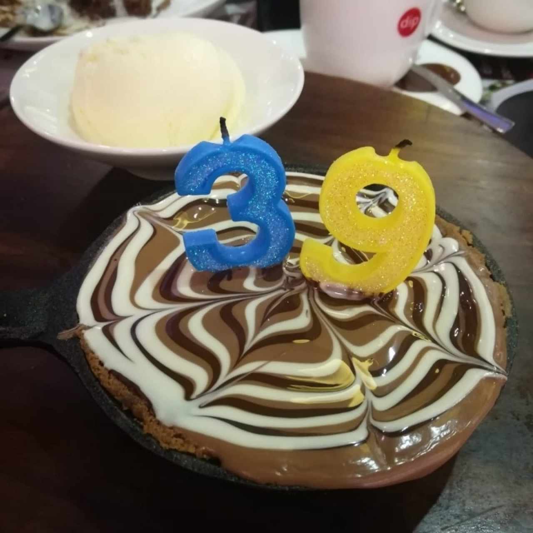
Measured across, the blue number 3 candle at pixel column 239, row 202 comes to 3.8 centimeters.
The yellow number 9 candle at pixel column 369, row 230 is approximately 4.1 centimeters in width.
In this image, the depth of the vanilla ice cream scoop is roughly 39.2 centimeters.
Judging from the image, the white plate at pixel column 59, row 70 is about 14.9 centimeters long.
A ruler laid along the white saucer at pixel column 422, row 57 would read about 14.1 centimeters.
The length of the vanilla ice cream scoop is about 8.1 centimeters.
